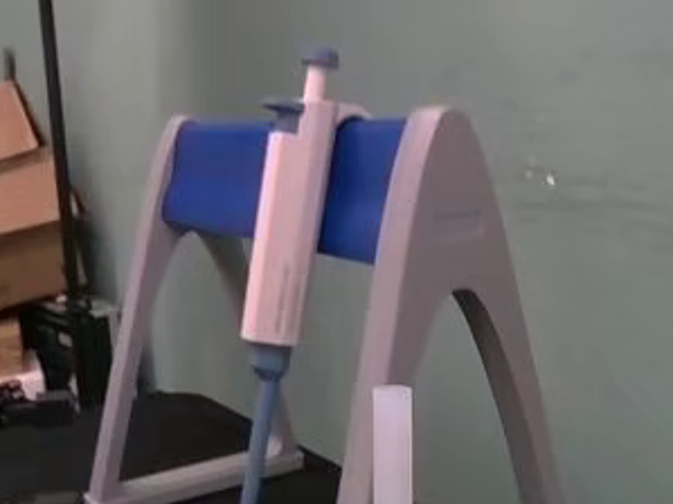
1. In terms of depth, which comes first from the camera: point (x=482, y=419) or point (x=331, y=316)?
point (x=482, y=419)
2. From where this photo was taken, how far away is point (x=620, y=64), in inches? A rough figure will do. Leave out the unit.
29
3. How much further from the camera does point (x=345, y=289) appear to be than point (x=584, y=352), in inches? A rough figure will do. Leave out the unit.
12
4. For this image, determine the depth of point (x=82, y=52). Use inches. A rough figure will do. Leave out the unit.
71
